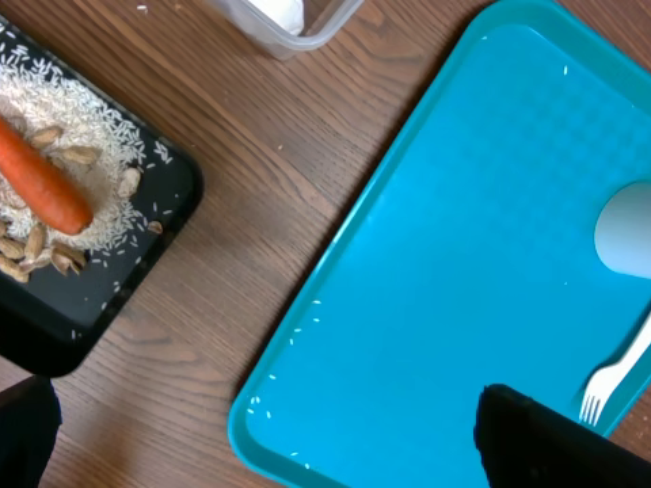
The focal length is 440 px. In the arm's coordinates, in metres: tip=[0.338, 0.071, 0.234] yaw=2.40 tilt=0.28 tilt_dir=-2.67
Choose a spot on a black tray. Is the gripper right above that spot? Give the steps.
Black tray: pixel (40, 320)
Where the gripper would land: (236, 227)
Offset right in the picture ≈ -0.147 m
Offset up in the picture ≈ -0.070 m
Picture right, in the arm's axes = (cos(yaw), sin(yaw)) = (cos(2.40), sin(2.40)) = (-0.737, 0.675)
Picture up, in the arm's axes = (-sin(yaw), cos(yaw)) = (-0.675, -0.737)
Move = offset right × picture right + offset up × picture up = -0.147 × (-0.737, 0.675) + (-0.070) × (-0.675, -0.737) = (0.156, -0.048) m
New position = tip + move = (0.338, 0.071) + (0.156, -0.048) = (0.494, 0.023) m
Length of the move = √(0.156² + (-0.048)²) = 0.163 m
Lined up (within 0.02 m)? 0.163 ≥ 0.02, so no
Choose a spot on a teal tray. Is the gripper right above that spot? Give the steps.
Teal tray: pixel (461, 297)
Where the gripper would land: (236, 227)
Offset right in the picture ≈ 0.181 m
Offset up in the picture ≈ -0.057 m
Picture right, in the arm's axes = (cos(yaw), sin(yaw)) = (cos(2.40), sin(2.40)) = (-0.737, 0.675)
Picture up, in the arm's axes = (-sin(yaw), cos(yaw)) = (-0.675, -0.737)
Move = offset right × picture right + offset up × picture up = 0.181 × (-0.737, 0.675) + (-0.057) × (-0.675, -0.737) = (-0.095, 0.164) m
New position = tip + move = (0.338, 0.071) + (-0.095, 0.164) = (0.243, 0.235) m
Length of the move = √((-0.095)² + 0.164²) = 0.190 m
Lined up (within 0.02 m)? 0.190 ≥ 0.02, so no
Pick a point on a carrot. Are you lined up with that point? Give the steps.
Carrot: pixel (42, 187)
Where the gripper would land: (236, 227)
Offset right in the picture ≈ -0.122 m
Offset up in the picture ≈ 0.032 m
Picture right, in the arm's axes = (cos(yaw), sin(yaw)) = (cos(2.40), sin(2.40)) = (-0.737, 0.675)
Picture up, in the arm's axes = (-sin(yaw), cos(yaw)) = (-0.675, -0.737)
Move = offset right × picture right + offset up × picture up = -0.122 × (-0.737, 0.675) + 0.032 × (-0.675, -0.737) = (0.068, -0.106) m
New position = tip + move = (0.338, 0.071) + (0.068, -0.106) = (0.406, -0.035) m
Length of the move = √(0.068² + (-0.106)²) = 0.126 m
Lined up (within 0.02 m)? 0.126 ≥ 0.02, so no
